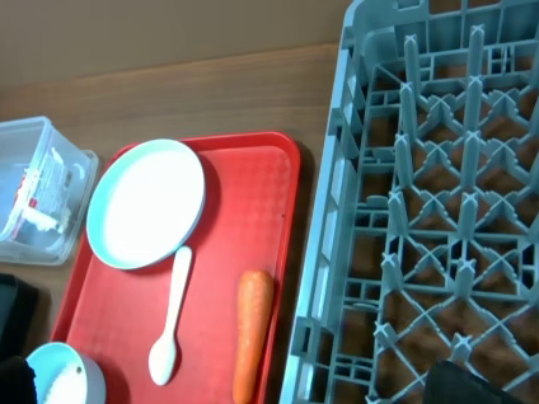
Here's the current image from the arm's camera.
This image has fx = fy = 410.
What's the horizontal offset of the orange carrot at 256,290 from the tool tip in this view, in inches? 1.0 inches right
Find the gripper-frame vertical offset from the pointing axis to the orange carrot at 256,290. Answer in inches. 6.1 inches down
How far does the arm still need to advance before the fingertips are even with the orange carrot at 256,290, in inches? around 10.8 inches
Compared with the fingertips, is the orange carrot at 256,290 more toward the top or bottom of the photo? top
